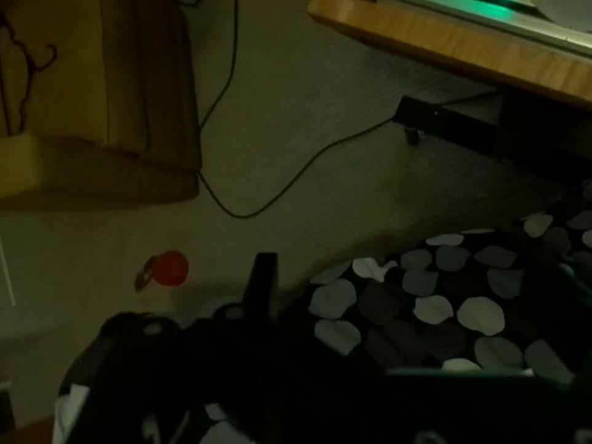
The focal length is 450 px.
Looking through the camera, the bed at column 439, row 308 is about 57.9 cm away.
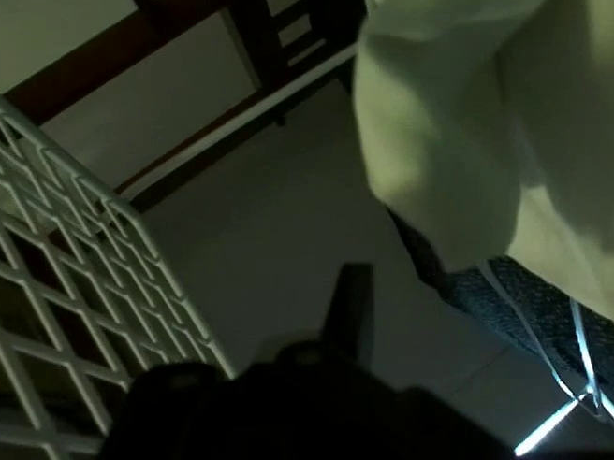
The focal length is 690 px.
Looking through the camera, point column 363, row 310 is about 13.5 cm away.
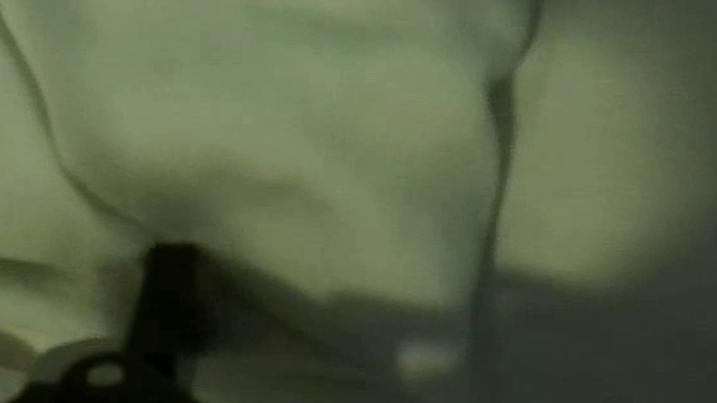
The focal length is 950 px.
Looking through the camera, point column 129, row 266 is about 15.2 cm away.
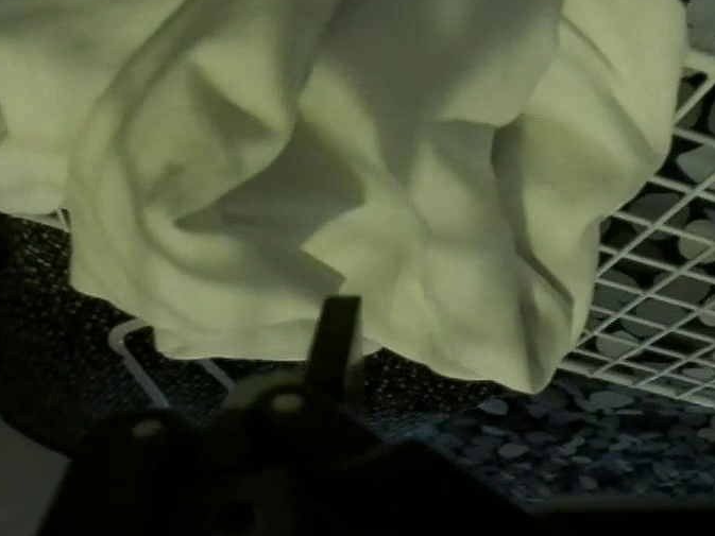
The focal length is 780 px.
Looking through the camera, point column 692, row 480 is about 105.6 cm away.
